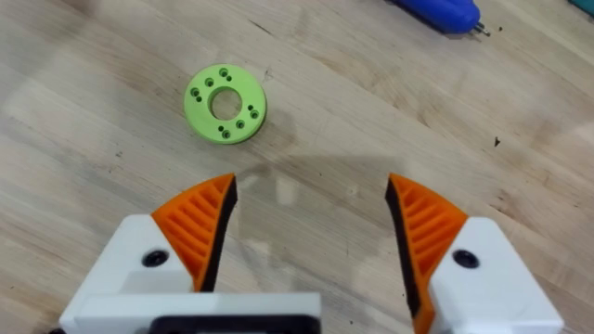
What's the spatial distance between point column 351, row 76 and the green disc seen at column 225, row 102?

~15.1 cm

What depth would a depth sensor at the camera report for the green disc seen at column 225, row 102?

~38.5 cm

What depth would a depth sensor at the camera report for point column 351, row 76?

~40.2 cm

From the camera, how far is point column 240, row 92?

~37.4 cm

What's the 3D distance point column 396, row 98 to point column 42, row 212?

~42.3 cm

